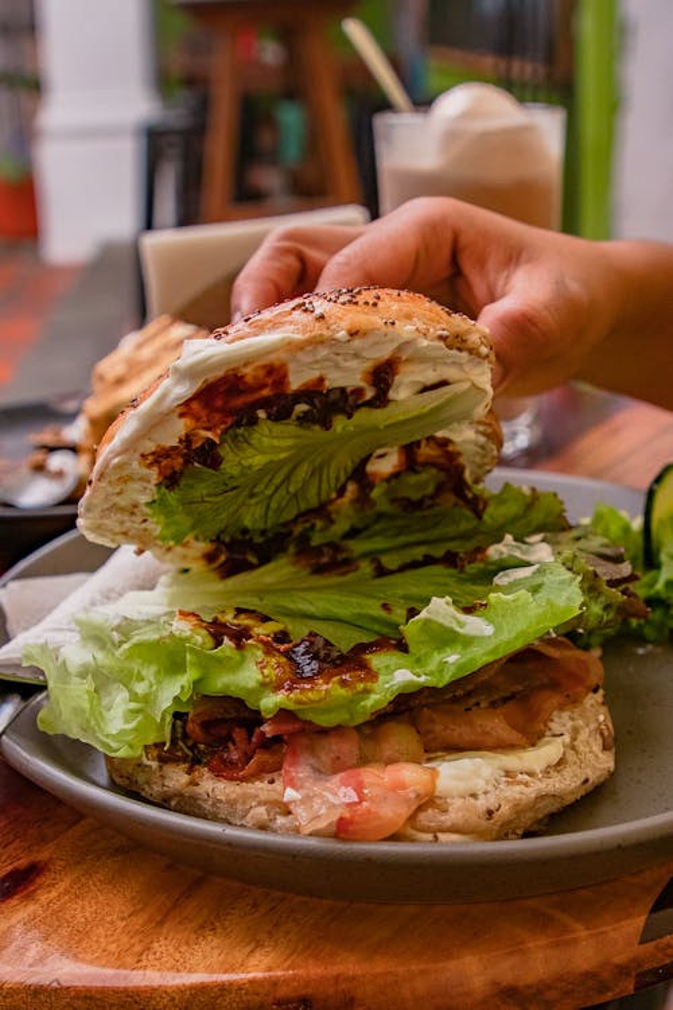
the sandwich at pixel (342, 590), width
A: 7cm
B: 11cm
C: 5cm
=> B
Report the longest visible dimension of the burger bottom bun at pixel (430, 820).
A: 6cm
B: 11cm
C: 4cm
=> B
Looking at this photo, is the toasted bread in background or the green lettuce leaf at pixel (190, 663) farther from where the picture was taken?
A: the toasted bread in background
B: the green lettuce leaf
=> A
